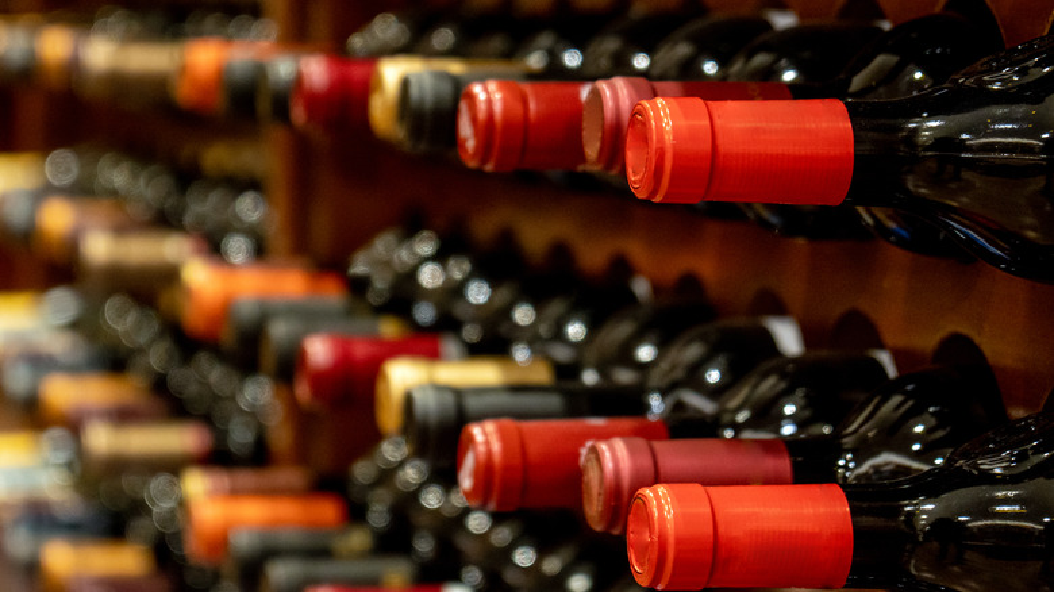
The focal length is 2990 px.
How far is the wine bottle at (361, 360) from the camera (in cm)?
122.7
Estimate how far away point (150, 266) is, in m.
2.054
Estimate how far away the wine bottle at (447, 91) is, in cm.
117.2
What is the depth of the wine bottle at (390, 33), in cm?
144.8
